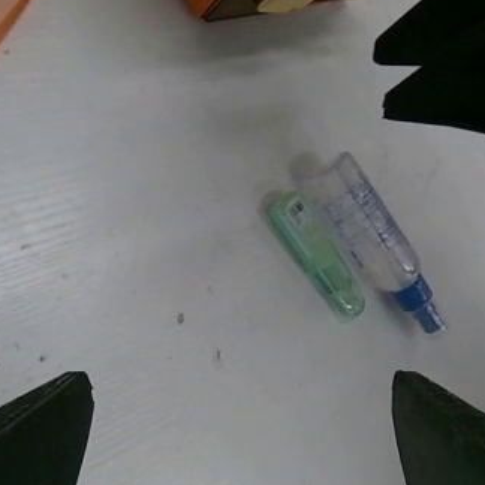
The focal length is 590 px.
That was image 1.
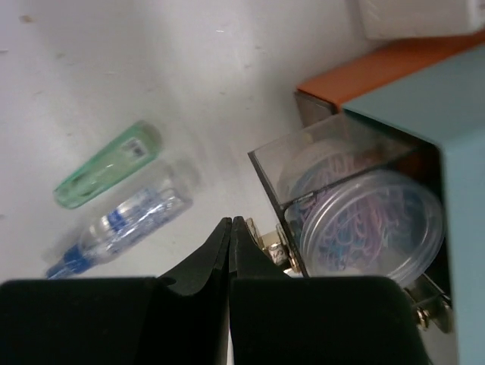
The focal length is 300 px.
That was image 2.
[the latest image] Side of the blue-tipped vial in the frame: left.
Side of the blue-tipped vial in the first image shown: right.
